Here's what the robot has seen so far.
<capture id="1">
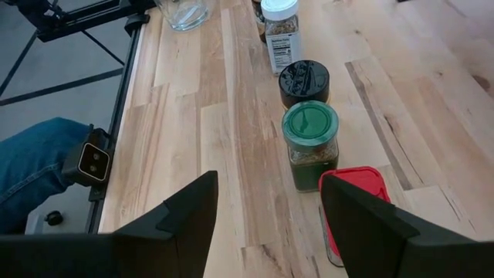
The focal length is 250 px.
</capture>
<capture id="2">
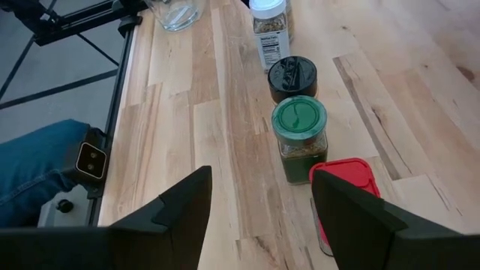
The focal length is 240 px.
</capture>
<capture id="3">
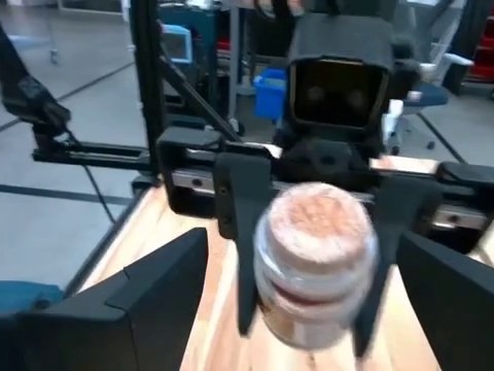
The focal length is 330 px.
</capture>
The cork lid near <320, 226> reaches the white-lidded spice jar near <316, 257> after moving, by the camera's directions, 2 millimeters left, 8 millimeters down and 7 millimeters back.
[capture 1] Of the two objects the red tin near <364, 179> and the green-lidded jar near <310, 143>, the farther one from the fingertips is the red tin.
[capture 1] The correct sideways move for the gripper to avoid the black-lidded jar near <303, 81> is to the left.
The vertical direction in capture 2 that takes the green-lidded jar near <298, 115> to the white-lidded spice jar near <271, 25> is up.
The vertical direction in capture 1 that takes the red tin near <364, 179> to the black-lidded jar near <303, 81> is up.
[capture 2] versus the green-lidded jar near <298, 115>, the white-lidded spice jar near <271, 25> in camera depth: farther
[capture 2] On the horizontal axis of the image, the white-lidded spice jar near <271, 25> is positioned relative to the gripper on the right.
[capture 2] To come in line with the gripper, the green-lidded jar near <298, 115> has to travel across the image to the left.
